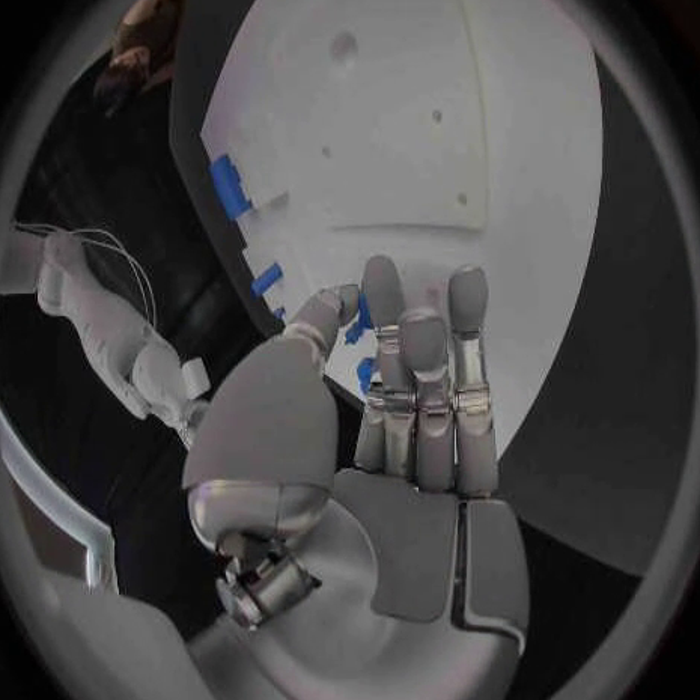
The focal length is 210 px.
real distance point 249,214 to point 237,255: 17.9 centimetres
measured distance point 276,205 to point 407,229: 14.1 centimetres
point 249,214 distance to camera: 22.8 centimetres
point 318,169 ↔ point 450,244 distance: 9.3 centimetres
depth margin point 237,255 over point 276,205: 19.4 centimetres
